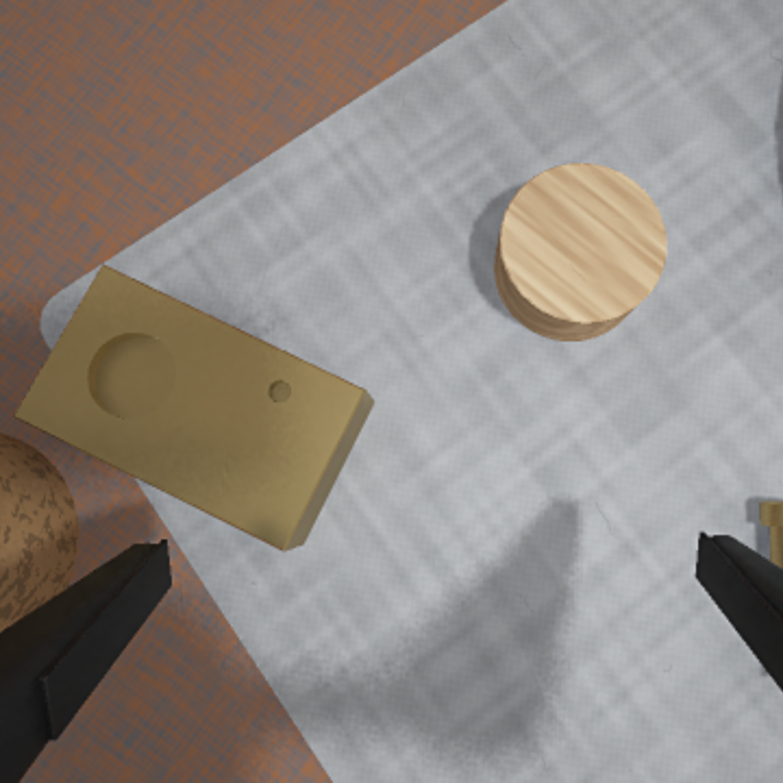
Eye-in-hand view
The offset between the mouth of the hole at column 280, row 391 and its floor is 0.4 centimeters.
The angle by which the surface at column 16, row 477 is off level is 87°.
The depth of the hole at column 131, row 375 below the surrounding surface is 0.4 centimeters.
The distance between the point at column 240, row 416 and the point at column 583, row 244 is 9.8 centimeters.
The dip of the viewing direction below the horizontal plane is 80°.
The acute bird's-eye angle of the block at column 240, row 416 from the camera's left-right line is 26°.
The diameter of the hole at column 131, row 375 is 2.2 centimeters.
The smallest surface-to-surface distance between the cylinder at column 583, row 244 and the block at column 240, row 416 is 4.7 centimeters.
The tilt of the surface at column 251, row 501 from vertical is 90°.
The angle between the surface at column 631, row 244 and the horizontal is 0°.
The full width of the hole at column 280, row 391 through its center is 0.6 centimeters.
